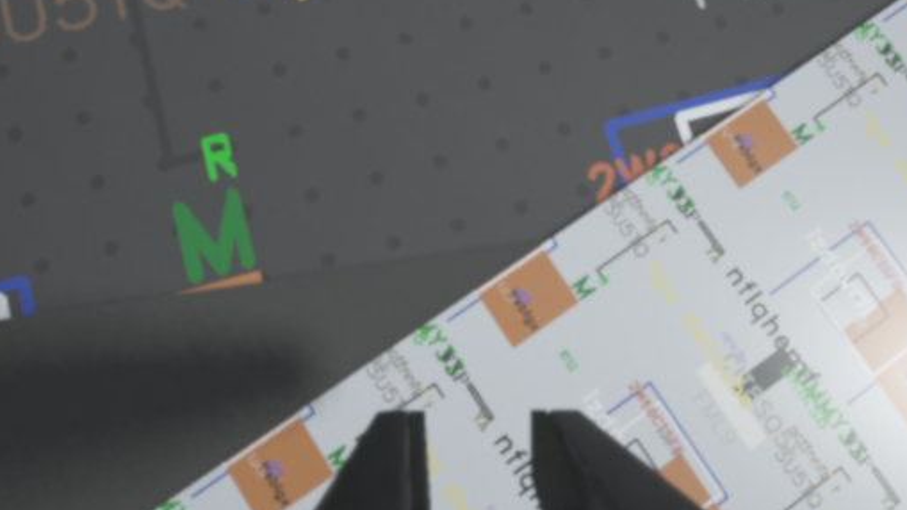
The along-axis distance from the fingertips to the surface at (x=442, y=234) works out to 4.7 cm.
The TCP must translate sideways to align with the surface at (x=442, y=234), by 0.3 cm left.
